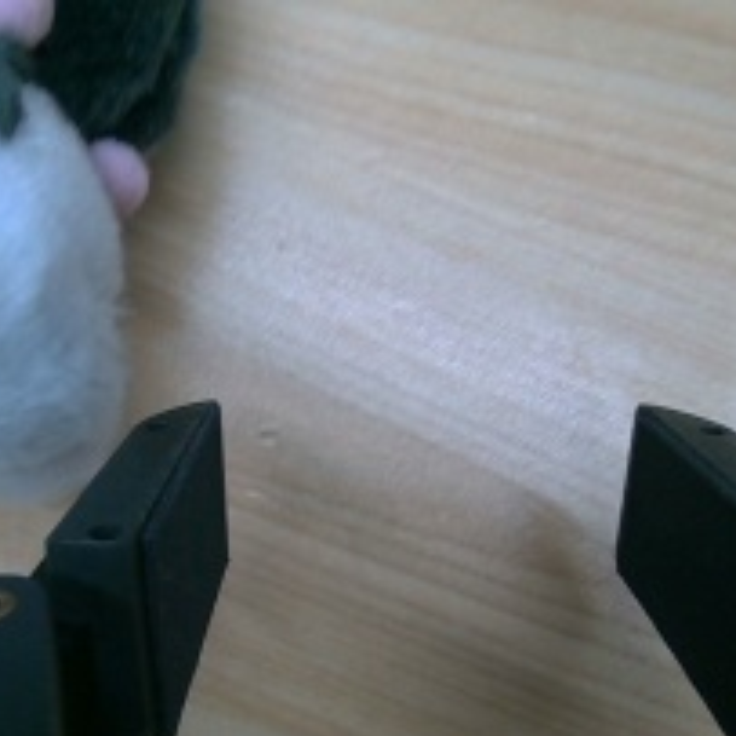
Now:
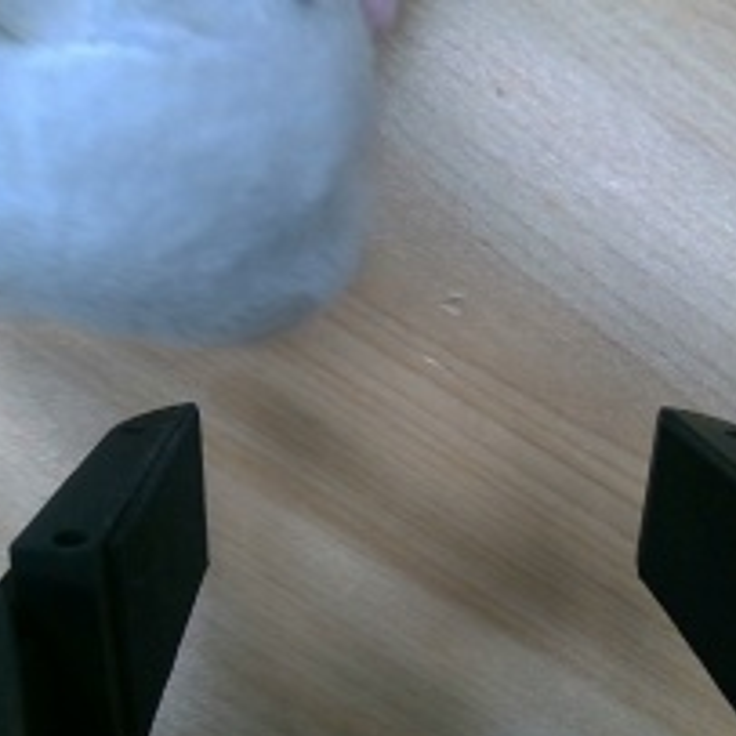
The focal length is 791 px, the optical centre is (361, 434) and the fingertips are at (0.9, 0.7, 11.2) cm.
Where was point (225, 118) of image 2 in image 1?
out of view
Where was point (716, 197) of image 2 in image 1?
[498, 299]
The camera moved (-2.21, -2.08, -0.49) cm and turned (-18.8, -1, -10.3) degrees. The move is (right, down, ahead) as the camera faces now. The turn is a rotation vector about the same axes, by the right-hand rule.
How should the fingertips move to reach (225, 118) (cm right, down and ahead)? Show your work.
In image 1: out of view, so can't triangulate
Estimated depth ≈ 6.7 cm
Right of the camera = (x − centre x) × depth ÷ focal length = (225 − 361) × 6.7 ÷ 791 = -1.2 cm
Down from the camera = (y − centre y) × depth ÷ focal length = (118 − 434) × 6.7 ÷ 791 = -2.7 cm
Offset = (right, down, depth) − fingertips = (-1.2, -2.7, 6.7) − (0.9, 0.7, 11.2) = (-2.1, -3.4, -4.5) cm
If I closed now, would that point be between the fingertips? no
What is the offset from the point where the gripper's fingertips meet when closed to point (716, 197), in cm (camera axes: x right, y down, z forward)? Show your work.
In image 1: (498, 299)
Lens distortion: small
With the camera's turn undone = (498, 299) rotated by (18.8, 1, 10.3) degrees = (579, 38)
Parallax in y = 38 − 197 = -159 px
Pixels from centre = 38 − 434 = -396 px
Depth = (focal length × move down − pixels from centre × move ahead) ÷ parallax = (791 × (-2.08) − (-396) × (-0.49)) ÷ (-159) = (-1645.28 − 194.04) ÷ (-159) = -1839.32 ÷ (-159) = 11.6 cm
Right of the camera = (x − centre x) × depth ÷ focal length = (716 − 361) × 11.6 ÷ 791 = 5.2 cm
Down from the camera = (y − centre y) × depth ÷ focal length = (197 − 434) × 11.6 ÷ 791 = -3.5 cm
Offset = (right, down, depth) − fingertips = (5.2, -3.5, 11.6) − (0.9, 0.7, 11.2) = (4.3, -4.2, 0.4) cm
If I closed now, would that point be between the fingertips? no
